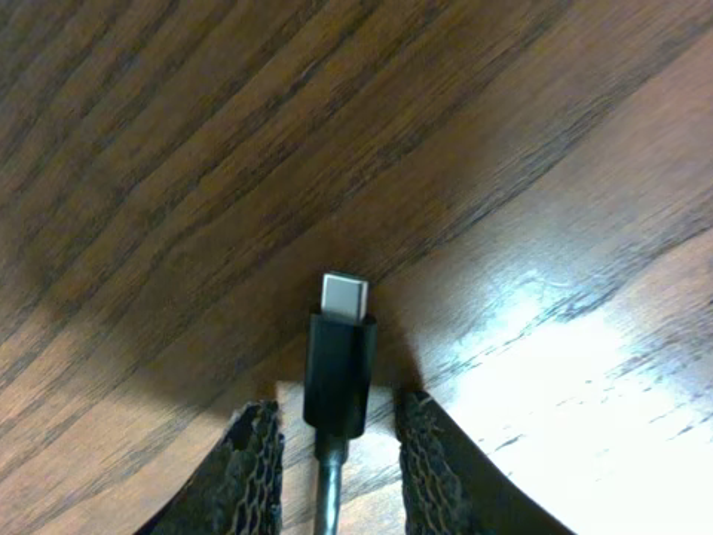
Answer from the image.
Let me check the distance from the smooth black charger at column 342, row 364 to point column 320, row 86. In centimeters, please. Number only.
4.6

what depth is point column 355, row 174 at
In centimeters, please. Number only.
7.9

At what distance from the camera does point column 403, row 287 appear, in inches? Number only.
3.4

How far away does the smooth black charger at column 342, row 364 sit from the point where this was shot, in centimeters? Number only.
8.5

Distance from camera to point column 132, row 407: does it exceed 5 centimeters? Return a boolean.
true

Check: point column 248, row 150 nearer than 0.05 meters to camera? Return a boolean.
false

